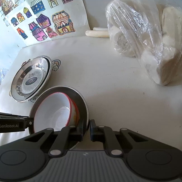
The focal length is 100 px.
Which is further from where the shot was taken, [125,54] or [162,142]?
[125,54]

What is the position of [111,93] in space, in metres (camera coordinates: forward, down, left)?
(0.214, 0.005, -0.043)

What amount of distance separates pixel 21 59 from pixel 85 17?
0.365m

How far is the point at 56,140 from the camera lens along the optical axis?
65mm

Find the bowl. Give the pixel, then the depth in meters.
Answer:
[54,112], 0.166 meters

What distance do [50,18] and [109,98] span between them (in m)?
0.358

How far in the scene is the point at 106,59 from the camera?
0.264 metres

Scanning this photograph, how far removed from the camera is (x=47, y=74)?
25.3cm

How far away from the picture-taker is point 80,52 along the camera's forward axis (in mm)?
303

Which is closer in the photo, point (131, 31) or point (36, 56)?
point (131, 31)

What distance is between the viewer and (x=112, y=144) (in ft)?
0.207

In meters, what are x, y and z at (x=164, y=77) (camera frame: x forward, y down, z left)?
(0.159, -0.027, -0.141)

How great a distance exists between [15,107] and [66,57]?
23.9 centimetres

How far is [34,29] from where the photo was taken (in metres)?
0.355

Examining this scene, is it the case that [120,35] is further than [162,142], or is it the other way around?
[120,35]

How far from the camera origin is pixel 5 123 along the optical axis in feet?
0.307

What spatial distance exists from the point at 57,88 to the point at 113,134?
0.123m

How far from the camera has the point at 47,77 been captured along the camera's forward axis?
0.815 feet

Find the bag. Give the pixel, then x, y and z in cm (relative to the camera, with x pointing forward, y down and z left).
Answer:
(155,42), at (13.5, -8.2, -10.7)
